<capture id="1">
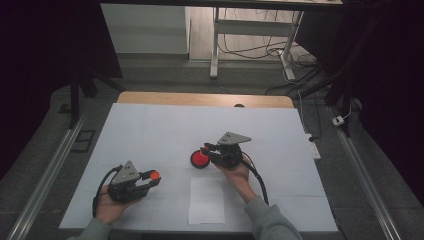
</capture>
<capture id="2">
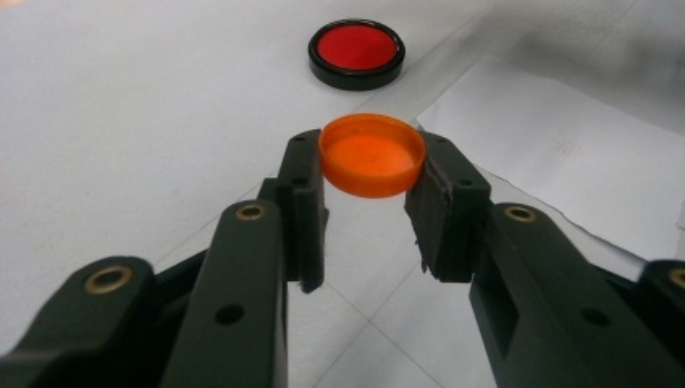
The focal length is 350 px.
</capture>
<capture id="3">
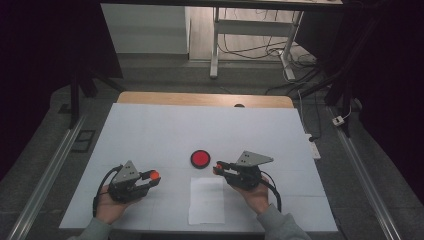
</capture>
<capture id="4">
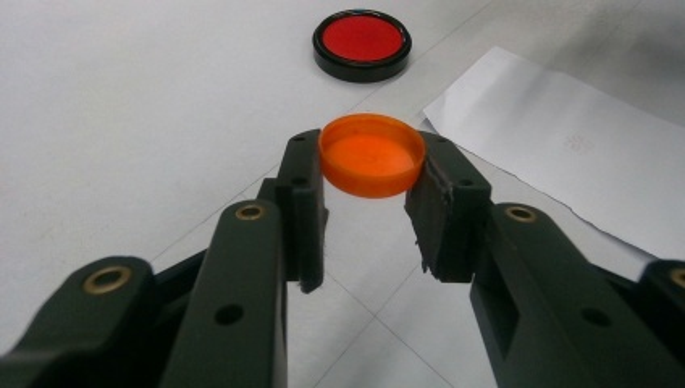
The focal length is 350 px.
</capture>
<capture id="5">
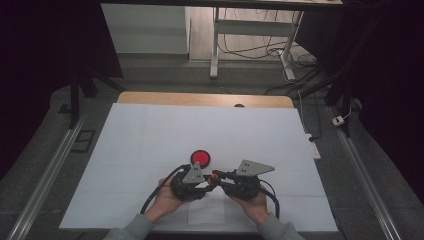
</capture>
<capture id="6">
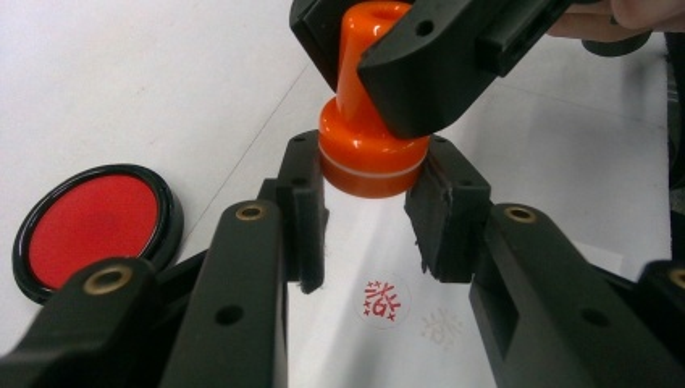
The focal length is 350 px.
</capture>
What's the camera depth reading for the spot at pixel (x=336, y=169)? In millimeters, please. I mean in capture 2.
100 millimetres.

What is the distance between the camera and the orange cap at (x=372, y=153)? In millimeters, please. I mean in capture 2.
108 millimetres.

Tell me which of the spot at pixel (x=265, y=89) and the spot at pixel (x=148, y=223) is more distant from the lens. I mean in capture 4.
The spot at pixel (x=265, y=89).

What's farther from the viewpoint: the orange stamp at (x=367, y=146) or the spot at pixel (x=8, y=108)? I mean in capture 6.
The spot at pixel (x=8, y=108).

